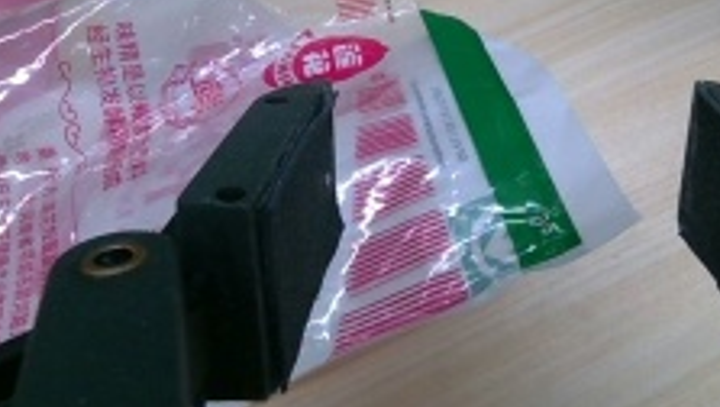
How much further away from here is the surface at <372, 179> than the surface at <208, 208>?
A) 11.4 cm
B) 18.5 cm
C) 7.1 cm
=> C)
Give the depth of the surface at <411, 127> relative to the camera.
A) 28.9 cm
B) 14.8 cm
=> B)
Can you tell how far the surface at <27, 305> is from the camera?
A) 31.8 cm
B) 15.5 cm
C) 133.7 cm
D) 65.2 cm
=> B)
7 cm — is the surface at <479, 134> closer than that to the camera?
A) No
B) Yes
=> A)
